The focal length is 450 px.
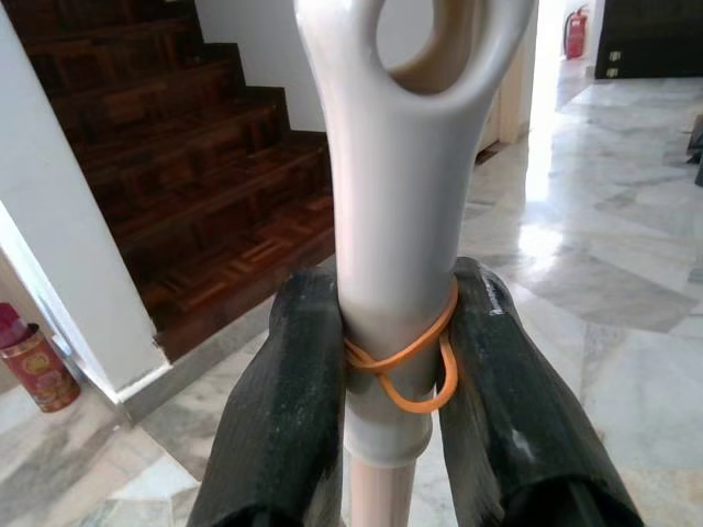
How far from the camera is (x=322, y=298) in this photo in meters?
0.077

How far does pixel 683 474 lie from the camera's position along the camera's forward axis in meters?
0.847

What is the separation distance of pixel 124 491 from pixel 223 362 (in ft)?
1.271

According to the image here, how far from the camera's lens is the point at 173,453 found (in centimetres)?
102.7

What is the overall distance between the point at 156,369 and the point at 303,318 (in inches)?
47.01

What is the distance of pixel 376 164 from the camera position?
61 millimetres

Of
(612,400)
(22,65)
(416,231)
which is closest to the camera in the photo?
(416,231)

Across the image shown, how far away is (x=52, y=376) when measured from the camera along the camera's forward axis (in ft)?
3.785

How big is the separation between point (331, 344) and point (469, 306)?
0.081ft

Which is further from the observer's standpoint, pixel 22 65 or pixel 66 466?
pixel 66 466

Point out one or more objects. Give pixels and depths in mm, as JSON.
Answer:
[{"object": "broom handle", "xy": [395, 219], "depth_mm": 64}]

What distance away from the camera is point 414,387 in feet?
0.268

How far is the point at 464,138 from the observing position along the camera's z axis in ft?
0.203

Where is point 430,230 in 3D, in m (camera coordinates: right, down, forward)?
(0.011, -0.005, 0.066)

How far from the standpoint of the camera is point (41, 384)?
114.2cm

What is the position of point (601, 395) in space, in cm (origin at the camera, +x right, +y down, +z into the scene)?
(55.9, 30.3, 100.1)

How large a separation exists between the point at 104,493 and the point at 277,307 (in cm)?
113.9

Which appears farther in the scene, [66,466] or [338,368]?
[66,466]
